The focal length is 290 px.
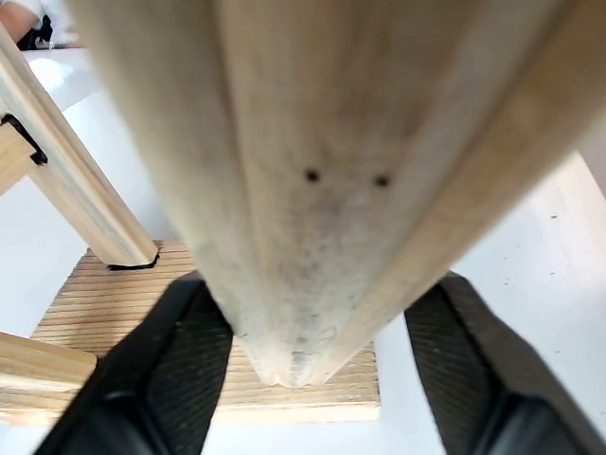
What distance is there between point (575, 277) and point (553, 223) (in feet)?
0.200

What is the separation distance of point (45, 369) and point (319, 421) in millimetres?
155

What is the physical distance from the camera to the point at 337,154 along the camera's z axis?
34 mm

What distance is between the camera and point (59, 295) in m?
0.220

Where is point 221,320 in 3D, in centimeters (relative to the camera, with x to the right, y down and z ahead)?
(-2.4, 2.0, 7.5)

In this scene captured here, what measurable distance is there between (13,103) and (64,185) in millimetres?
49

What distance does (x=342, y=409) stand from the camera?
166mm

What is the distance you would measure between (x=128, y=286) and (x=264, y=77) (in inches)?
9.53

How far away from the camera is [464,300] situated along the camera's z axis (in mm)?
66

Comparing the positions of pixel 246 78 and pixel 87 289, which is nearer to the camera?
pixel 246 78

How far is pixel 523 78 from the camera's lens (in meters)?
0.030

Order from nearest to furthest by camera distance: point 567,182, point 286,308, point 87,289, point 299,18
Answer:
1. point 299,18
2. point 286,308
3. point 87,289
4. point 567,182

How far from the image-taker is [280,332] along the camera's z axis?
0.228 feet

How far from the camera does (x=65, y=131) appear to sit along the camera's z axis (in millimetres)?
165

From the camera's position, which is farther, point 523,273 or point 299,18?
point 523,273

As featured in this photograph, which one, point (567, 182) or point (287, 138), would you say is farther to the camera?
point (567, 182)

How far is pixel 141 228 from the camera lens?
8.82 inches

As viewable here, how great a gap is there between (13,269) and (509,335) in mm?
389

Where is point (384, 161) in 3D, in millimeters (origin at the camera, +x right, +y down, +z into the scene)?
(9, -10, 34)

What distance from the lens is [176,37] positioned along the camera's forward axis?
1.10 inches

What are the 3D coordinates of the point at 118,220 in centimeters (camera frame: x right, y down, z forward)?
(-13.6, -1.8, 20.2)

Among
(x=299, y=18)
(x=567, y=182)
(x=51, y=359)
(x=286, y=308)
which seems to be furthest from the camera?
(x=567, y=182)
